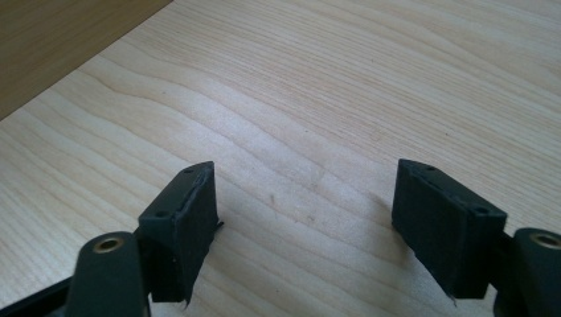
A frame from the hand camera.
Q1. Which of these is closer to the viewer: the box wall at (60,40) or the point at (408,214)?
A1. the point at (408,214)

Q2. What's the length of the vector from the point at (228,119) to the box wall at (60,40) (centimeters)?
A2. 9 centimeters

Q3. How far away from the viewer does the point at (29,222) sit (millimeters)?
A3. 105 millimeters

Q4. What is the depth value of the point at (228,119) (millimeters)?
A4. 129 millimeters

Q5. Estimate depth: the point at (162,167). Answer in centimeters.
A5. 12 centimeters

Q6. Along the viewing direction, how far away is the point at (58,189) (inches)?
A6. 4 inches

